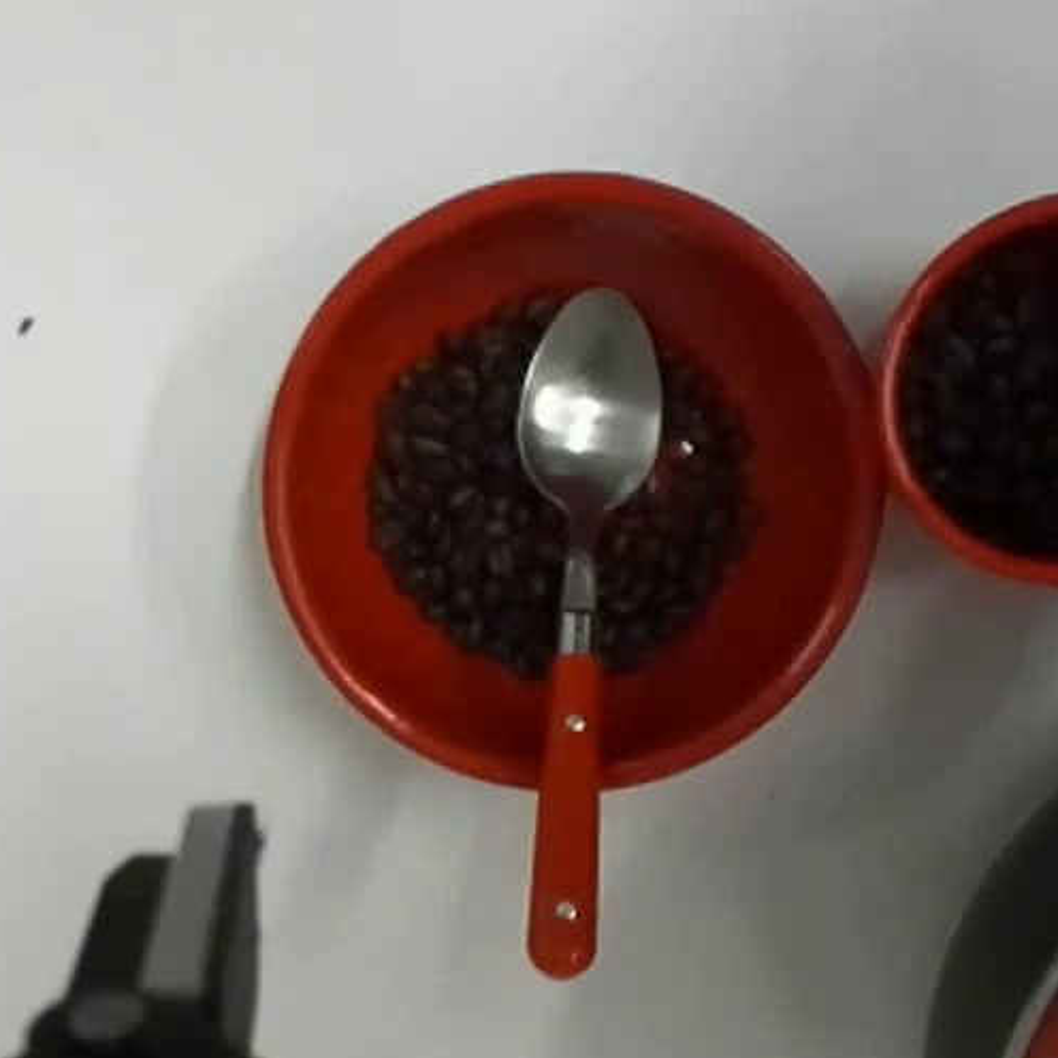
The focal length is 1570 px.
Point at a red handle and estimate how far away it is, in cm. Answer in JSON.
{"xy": [566, 800], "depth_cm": 39.9}
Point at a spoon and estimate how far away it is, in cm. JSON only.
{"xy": [585, 427], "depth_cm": 44.6}
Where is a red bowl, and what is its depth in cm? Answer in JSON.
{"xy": [557, 229], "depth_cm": 42.5}
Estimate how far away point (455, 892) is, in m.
0.496
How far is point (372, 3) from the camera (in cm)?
46.6
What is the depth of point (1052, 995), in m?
0.368
